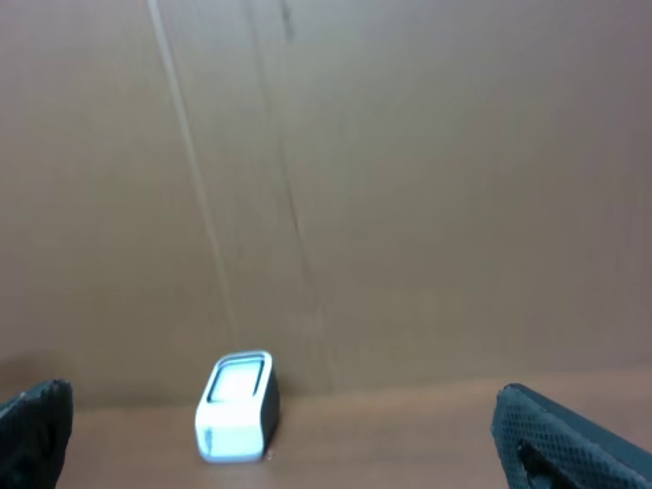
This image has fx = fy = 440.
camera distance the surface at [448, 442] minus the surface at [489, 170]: -0.075 meters
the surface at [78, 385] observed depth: 0.786 meters
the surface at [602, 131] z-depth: 0.535 meters
